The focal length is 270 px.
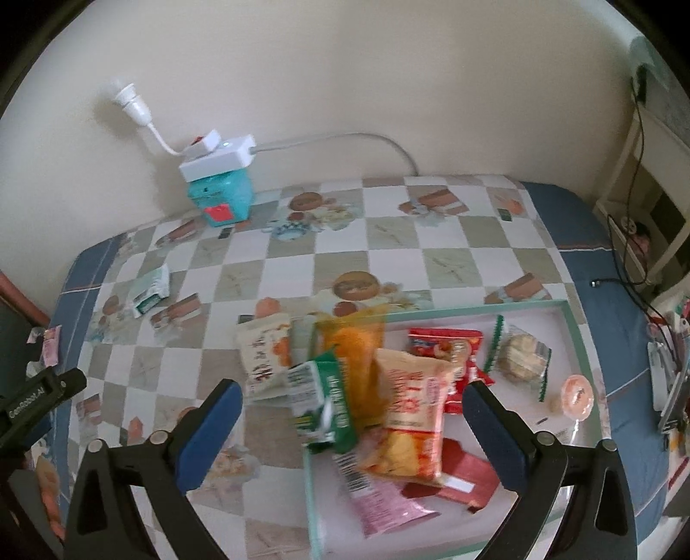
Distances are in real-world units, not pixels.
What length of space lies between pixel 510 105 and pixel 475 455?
18.69 inches

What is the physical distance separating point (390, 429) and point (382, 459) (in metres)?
0.021

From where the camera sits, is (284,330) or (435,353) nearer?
(435,353)

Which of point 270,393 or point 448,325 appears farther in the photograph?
point 448,325

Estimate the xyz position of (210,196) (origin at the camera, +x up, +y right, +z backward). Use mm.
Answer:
(153, -198, -318)

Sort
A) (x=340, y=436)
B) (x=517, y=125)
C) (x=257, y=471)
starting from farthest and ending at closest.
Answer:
(x=517, y=125)
(x=257, y=471)
(x=340, y=436)

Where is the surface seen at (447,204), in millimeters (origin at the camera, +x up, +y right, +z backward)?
(148, 145, -356)

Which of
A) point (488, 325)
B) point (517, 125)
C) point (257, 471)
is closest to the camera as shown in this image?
point (257, 471)

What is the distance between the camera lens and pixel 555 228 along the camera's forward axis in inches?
12.73

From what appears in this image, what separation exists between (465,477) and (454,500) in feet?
0.070

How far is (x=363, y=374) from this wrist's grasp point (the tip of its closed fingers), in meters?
0.069

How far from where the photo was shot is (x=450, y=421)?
217 millimetres

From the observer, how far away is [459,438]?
0.680 feet

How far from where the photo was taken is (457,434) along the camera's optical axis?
21.0cm

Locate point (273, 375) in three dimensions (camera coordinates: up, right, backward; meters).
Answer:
(-0.067, -0.072, -0.237)

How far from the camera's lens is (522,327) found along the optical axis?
0.251 m

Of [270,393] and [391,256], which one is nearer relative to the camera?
[270,393]

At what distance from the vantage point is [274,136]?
32.6 cm

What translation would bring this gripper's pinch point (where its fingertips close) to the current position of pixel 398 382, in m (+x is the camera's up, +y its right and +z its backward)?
(-0.018, 0.033, -0.046)

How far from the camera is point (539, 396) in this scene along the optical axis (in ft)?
0.680

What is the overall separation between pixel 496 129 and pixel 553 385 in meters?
0.384

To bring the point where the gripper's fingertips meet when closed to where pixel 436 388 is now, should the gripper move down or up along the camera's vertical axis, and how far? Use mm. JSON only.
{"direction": "down", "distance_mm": 22}

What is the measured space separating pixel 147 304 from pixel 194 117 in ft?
0.940

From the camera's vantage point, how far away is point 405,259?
0.313m

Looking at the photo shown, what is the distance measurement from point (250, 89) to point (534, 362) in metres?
0.476

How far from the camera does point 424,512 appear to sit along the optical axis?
157 mm

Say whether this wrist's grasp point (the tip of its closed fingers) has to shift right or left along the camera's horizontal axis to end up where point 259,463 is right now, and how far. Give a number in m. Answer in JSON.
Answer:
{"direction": "left", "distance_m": 0.088}
